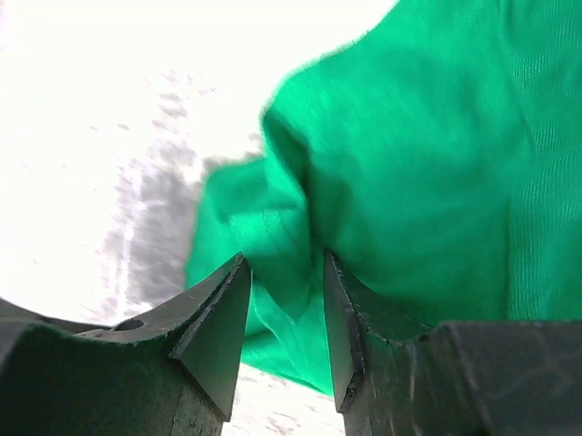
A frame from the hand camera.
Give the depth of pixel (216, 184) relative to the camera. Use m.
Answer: around 0.192 metres
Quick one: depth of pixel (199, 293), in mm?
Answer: around 98 millimetres
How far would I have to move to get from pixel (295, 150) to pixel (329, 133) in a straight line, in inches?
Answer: around 0.7 inches
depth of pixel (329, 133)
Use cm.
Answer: around 14.9 centimetres
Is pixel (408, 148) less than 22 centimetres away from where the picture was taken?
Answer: yep
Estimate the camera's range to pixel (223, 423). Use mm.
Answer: around 100 millimetres
